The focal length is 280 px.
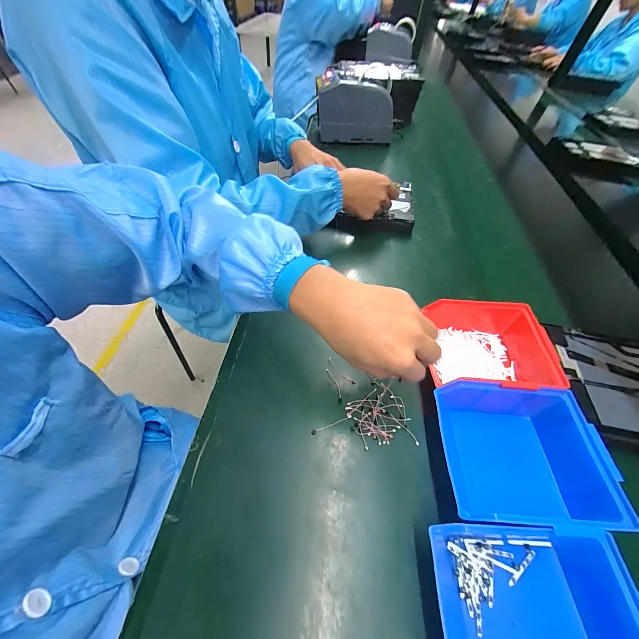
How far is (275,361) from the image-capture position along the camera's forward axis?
1.223ft

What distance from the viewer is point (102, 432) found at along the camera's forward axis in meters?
0.294

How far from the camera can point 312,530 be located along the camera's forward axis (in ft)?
0.865

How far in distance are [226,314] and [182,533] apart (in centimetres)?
46.2

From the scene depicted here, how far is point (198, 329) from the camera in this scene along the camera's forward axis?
2.388 ft

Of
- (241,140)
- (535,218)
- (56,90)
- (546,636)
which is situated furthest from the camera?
(535,218)

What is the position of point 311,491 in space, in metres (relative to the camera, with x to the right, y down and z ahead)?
(-0.008, 0.172, 0.282)

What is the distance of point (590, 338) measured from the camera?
0.402 m

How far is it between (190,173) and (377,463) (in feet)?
1.434

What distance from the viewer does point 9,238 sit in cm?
18.3

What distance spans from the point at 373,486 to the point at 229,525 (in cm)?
14.3

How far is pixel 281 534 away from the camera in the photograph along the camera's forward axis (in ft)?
0.853

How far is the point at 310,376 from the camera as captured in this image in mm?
362

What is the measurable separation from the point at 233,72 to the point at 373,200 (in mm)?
413

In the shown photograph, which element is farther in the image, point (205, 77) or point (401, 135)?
point (401, 135)

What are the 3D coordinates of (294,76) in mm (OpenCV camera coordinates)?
(-123, -1213, 1408)

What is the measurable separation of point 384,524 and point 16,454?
12.04 inches

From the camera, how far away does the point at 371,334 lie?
0.234 metres

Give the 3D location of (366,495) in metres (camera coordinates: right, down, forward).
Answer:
(0.047, 0.176, 0.282)

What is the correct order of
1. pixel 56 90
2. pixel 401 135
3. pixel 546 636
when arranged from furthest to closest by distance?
1. pixel 401 135
2. pixel 56 90
3. pixel 546 636

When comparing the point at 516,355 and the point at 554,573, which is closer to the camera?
the point at 554,573

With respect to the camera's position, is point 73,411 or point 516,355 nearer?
point 73,411

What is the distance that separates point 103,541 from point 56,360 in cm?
20.0
